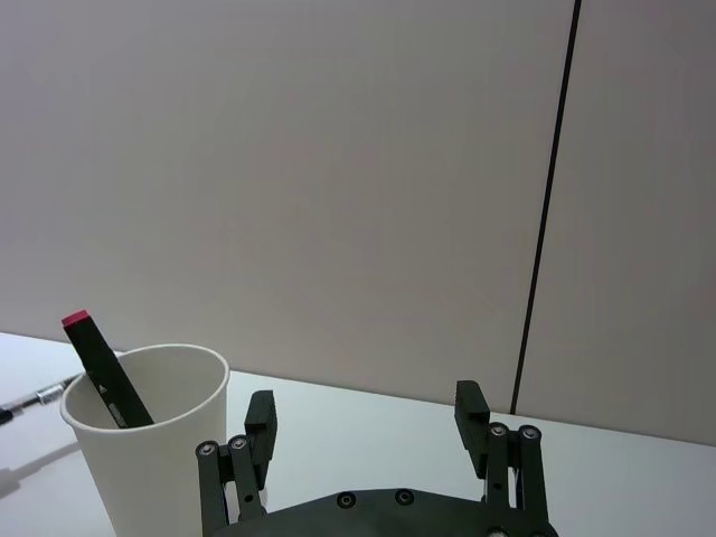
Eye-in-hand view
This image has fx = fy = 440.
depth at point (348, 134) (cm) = 36.1
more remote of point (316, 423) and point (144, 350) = point (316, 423)
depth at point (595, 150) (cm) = 31.5
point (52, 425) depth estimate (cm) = 39.5
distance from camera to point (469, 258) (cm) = 37.0
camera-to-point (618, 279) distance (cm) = 34.3
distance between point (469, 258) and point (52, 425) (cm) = 40.0
